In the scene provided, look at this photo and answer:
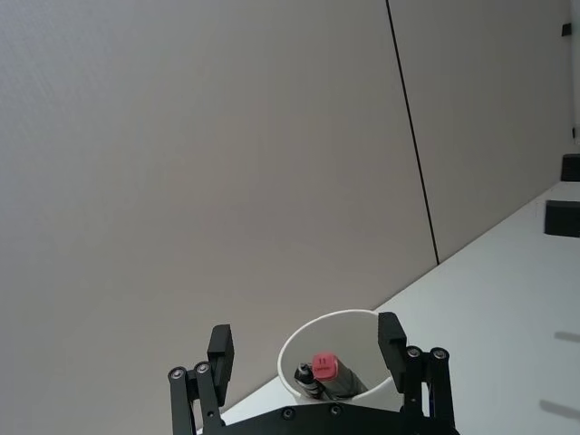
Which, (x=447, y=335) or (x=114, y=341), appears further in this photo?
(x=447, y=335)

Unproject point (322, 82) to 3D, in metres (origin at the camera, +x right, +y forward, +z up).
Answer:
(0.033, 0.384, 0.140)

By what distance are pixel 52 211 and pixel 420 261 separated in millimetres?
434

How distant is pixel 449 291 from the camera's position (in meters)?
0.452

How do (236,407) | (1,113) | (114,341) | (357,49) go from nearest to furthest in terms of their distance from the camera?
(1,113), (114,341), (236,407), (357,49)

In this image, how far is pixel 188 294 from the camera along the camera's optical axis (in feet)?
1.105

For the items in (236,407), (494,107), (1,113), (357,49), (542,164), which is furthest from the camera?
(542,164)

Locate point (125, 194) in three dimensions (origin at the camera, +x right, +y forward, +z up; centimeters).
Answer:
(-14.0, 29.9, 1.5)

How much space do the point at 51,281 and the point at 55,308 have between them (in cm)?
2.3

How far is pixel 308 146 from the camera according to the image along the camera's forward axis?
38.5 cm

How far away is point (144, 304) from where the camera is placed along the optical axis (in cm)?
31.7

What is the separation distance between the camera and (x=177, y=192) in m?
0.321

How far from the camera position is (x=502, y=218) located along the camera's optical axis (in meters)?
0.588

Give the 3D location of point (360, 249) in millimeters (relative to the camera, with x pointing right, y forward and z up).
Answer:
(84, 438, -46)

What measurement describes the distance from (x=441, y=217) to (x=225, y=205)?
12.73 inches

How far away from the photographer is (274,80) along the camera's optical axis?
356mm

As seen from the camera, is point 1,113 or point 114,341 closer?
point 1,113

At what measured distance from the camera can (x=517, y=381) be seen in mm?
310

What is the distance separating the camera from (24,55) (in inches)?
10.03

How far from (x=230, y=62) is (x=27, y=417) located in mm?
342

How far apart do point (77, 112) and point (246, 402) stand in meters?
0.318

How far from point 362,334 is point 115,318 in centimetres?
20.9
